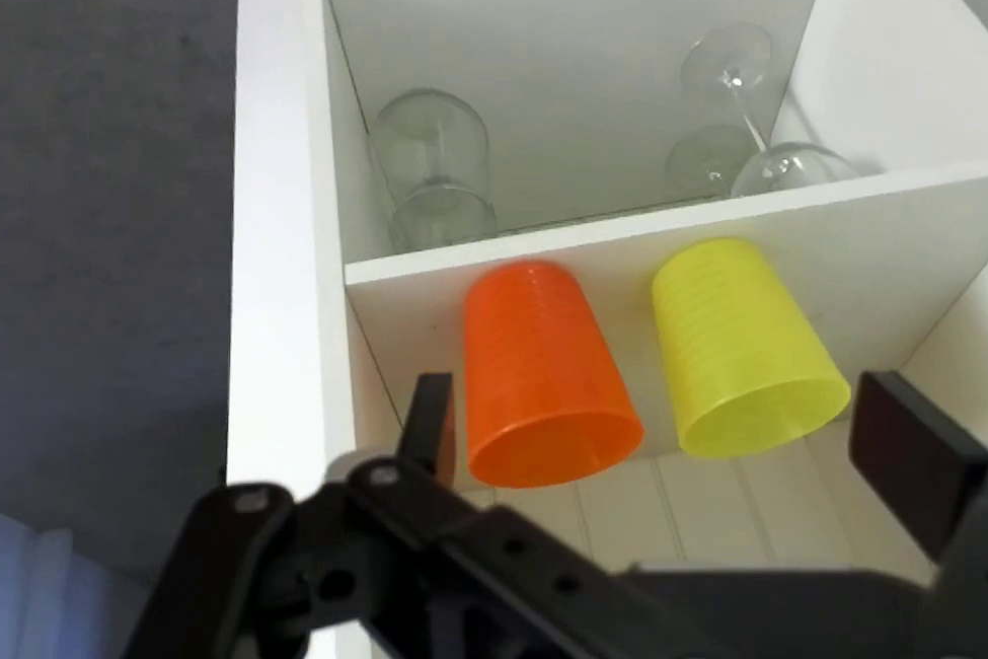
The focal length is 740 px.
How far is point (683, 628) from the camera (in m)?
0.074
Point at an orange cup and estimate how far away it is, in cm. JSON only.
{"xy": [536, 371], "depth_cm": 30.9}
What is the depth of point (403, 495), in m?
0.110
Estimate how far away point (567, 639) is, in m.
0.075
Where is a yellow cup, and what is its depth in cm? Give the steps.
Pixel: (743, 341)
Endpoints: (719, 237), (772, 448)
Size in pixels = √((772 - 719)² + (448 - 237)²) = 218 px
Actual size ≈ 10.3 cm
Depth = focal length · actual size / size in pixels = 740 · 10.3 / 218 = 35.0 cm
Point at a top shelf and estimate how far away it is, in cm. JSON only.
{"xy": [906, 260], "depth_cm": 40.9}
